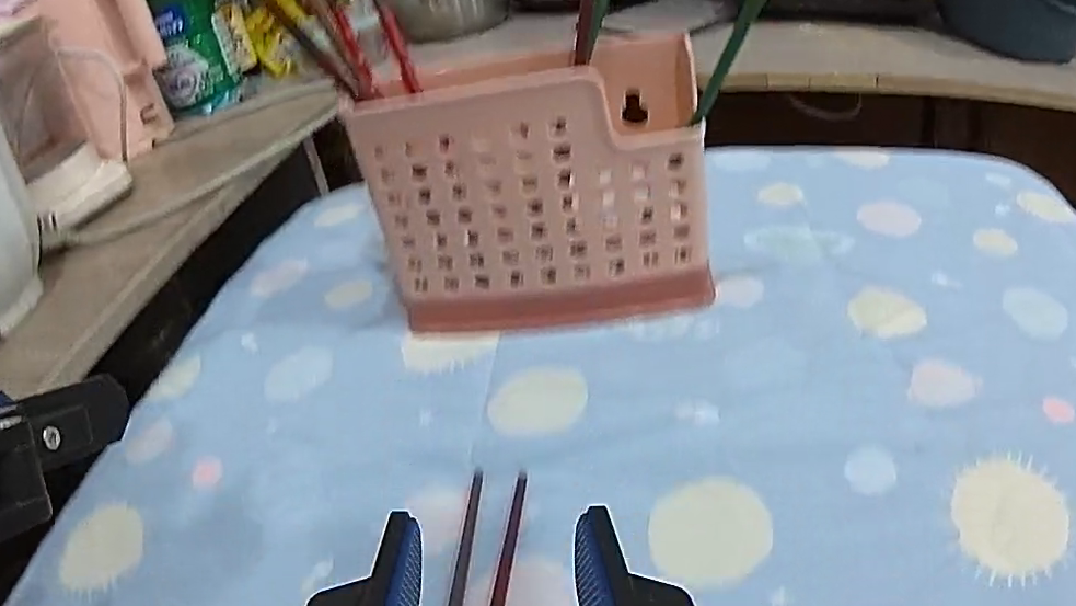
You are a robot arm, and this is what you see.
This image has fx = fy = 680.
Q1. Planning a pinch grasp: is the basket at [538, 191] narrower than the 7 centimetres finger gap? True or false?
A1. false

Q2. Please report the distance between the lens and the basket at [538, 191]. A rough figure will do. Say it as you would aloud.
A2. thirty-four centimetres

